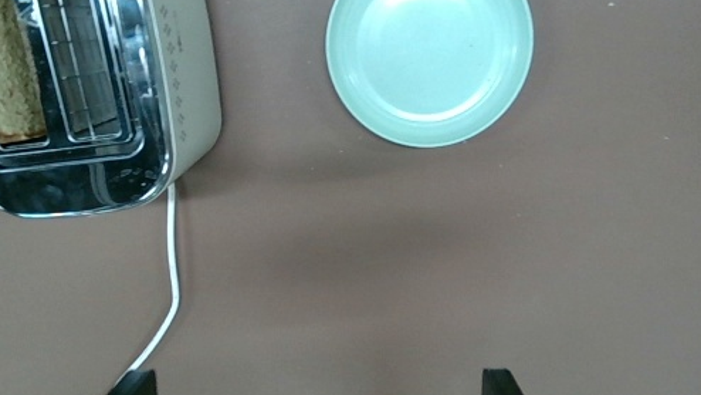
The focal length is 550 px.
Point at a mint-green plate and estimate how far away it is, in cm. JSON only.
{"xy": [430, 39], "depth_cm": 54.4}
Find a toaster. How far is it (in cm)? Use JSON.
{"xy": [175, 12], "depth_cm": 42.4}
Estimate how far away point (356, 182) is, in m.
0.586
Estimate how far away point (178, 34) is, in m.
0.425
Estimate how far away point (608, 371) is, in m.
0.648
